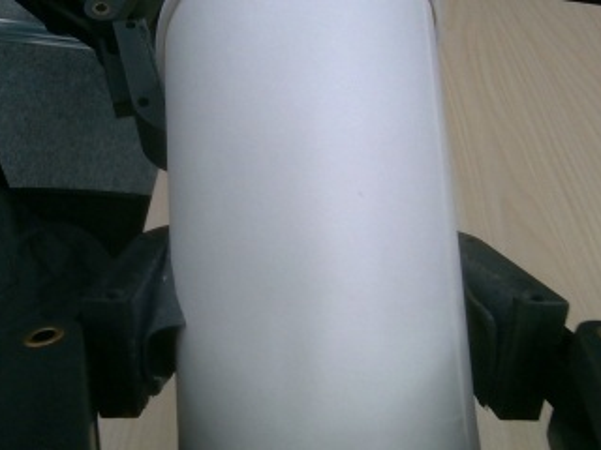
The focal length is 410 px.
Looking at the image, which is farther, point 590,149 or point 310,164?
point 590,149

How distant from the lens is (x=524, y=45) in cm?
40.6

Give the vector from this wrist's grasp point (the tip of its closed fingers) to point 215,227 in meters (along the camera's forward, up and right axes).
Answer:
(-0.046, 0.008, -0.013)

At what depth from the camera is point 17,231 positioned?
13.06 inches

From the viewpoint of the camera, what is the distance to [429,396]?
0.066m

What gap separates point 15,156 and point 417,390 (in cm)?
117.3

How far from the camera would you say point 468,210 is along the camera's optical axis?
292mm

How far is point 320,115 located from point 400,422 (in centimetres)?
4.9

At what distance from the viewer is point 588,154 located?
0.343 metres

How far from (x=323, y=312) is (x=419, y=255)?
20mm

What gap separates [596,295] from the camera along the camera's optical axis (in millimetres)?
274

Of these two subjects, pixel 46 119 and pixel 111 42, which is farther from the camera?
pixel 46 119

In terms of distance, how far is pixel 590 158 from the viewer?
0.341 m

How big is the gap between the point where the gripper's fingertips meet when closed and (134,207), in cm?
37.4

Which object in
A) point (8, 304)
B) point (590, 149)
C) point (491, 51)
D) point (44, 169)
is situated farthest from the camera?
point (44, 169)

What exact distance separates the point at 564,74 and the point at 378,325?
1.406 feet

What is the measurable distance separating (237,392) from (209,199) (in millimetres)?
31

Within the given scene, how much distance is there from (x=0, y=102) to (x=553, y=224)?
1.278 metres

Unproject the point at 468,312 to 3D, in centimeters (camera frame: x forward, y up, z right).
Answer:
(8.1, -1.7, 3.2)

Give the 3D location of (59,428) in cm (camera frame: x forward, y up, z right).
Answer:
(4.6, -2.4, -2.9)

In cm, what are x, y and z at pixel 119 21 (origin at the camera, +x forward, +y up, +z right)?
(11.7, 6.1, -5.4)

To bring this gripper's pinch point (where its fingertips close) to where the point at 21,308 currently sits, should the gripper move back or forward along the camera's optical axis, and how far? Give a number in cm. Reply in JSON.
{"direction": "forward", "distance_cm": 18.3}

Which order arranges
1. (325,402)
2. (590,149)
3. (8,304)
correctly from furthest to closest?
(590,149)
(8,304)
(325,402)

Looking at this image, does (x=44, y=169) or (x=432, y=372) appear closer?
(x=432, y=372)

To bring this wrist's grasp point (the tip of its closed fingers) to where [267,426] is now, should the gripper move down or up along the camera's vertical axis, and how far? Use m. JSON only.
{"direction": "down", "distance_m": 0.022}

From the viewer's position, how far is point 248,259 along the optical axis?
65mm

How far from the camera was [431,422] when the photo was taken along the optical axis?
2.57 inches
